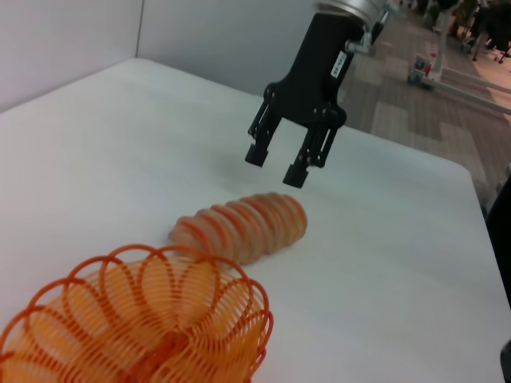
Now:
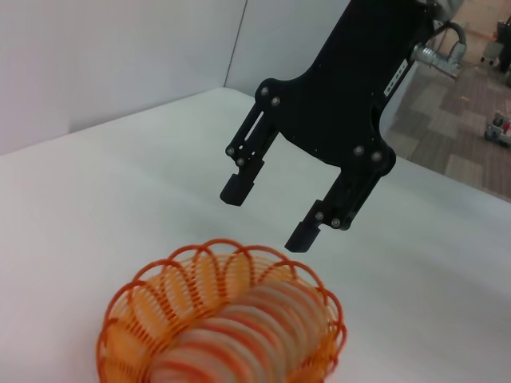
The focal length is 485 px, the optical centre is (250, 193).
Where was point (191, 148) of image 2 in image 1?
[101, 133]
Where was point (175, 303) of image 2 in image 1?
[86, 321]
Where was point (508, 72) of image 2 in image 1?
[426, 13]
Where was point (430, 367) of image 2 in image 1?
[361, 339]
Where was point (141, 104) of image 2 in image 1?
[40, 87]
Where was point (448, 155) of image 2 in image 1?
[375, 102]
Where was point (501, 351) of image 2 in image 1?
[428, 311]
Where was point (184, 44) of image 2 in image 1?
[80, 16]
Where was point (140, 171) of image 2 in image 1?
[42, 166]
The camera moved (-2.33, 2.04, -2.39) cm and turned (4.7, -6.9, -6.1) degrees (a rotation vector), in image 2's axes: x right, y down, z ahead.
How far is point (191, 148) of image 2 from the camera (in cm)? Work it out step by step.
Same point in image 1: (101, 133)
Lens distortion: small
Corrected for the turn = (101, 133) rotated by (-4.7, 6.9, 6.1) degrees = (169, 162)
Parallax in x = 169 - 191 = -22 px
Pixels from centre = 169 - 250 = -81 px
Depth = (focal length × move right - pixels from centre × move ahead) / parallax = (485 × (-2.33) - (-81) × (-2.39)) / (-22) = (-1130.05 - 193.59) / (-22) = -1323.64 / (-22) = 60.2 cm
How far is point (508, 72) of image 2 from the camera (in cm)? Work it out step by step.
Same point in image 1: (426, 13)
Lens distortion: small
Corrected for the turn = (426, 13) rotated by (-4.7, 6.9, 6.1) degrees = (507, 72)
Parallax in x = 507 - 508 = -1 px, too small to triangulate
Depth ≈ 534.3 cm
